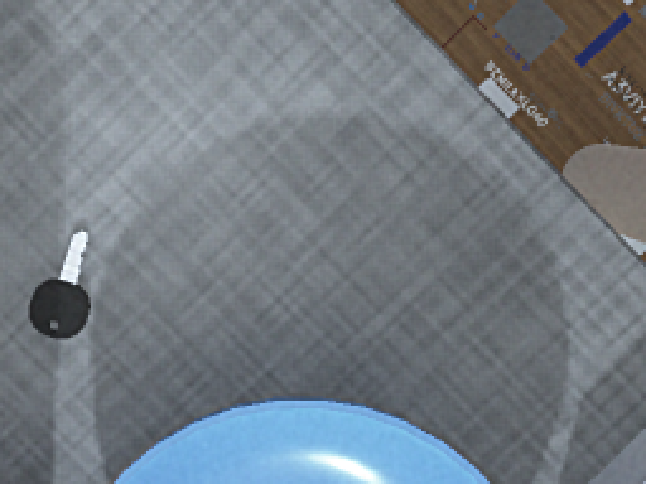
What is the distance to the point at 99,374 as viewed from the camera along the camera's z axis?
39.5 centimetres

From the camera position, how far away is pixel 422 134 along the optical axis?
0.391m

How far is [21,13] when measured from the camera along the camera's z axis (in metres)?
0.372

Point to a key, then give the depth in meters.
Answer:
(61, 298), 0.386 meters

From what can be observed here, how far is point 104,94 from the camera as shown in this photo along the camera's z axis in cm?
37.9

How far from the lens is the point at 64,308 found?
0.387m

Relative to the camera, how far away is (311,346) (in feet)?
1.311

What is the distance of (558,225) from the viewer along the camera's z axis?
1.313 feet

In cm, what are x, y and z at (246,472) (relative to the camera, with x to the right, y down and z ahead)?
(-3.1, 9.1, 40.0)

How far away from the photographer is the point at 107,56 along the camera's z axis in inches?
14.83
